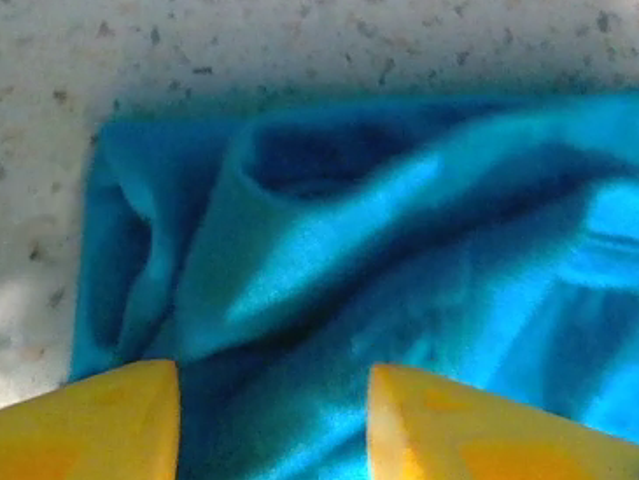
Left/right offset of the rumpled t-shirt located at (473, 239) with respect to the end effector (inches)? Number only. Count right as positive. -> 1.2
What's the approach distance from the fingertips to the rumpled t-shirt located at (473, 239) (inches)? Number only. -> 0.8
